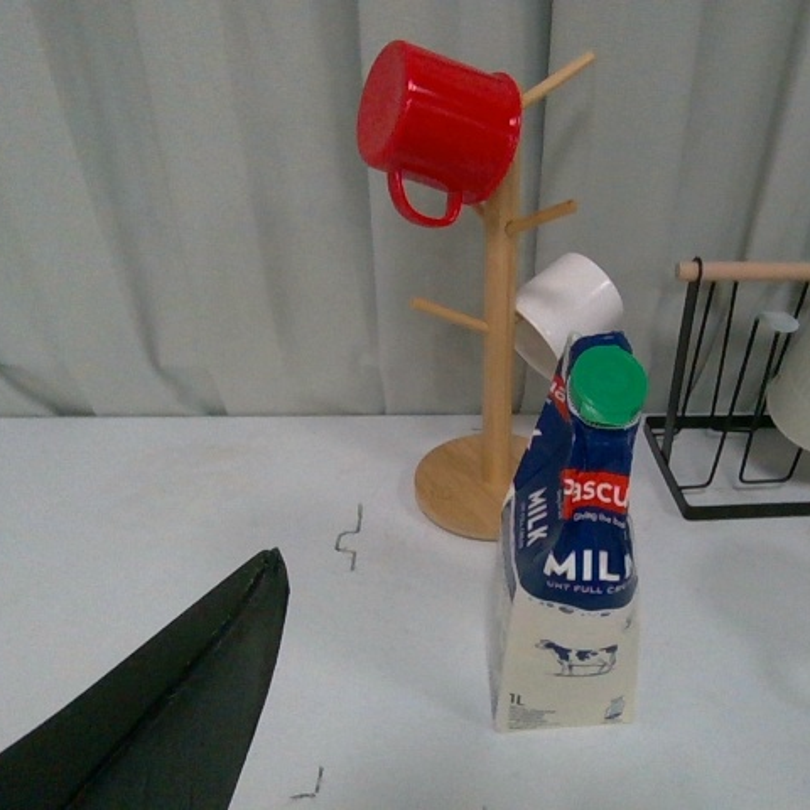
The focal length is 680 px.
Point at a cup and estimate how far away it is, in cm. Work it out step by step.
Location: (439, 118)
Endpoints: (407, 219), (457, 63)
Apparent size = sqrt((457 - 407)^2 + (219 - 63)^2) = 164 px
Physical size: about 8.4 cm
Distance = focal length * physical size / apparent size = 680 * 8.4 / 164 = 34.8 cm
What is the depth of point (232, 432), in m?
0.602
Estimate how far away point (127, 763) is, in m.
0.064
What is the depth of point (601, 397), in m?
0.256
